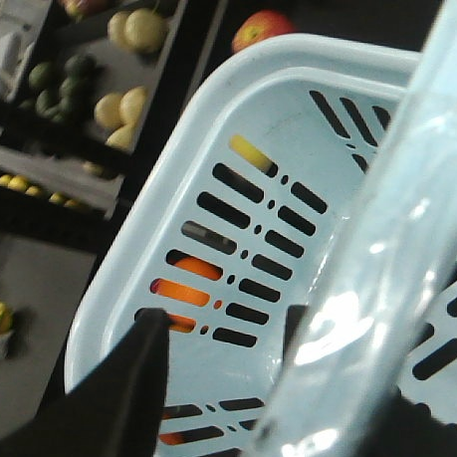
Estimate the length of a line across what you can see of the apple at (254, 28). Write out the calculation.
Actual span ≈ 7.8 cm
Endpoints: (234, 36), (287, 17)
Apparent span = √((287 − 234)² + (36 − 17)²) = 56 px
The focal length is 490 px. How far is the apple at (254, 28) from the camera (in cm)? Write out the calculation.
Distance = focal length × actual span / apparent span = 490 × 7.8 / 56 = 68.2 cm
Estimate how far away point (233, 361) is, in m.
0.30
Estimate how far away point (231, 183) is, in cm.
29.8
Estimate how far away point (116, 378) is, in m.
0.08
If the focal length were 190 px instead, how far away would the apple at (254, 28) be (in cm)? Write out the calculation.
Distance = focal length × actual span / apparent span = 190 × 7.8 / 56 = 26.5 cm
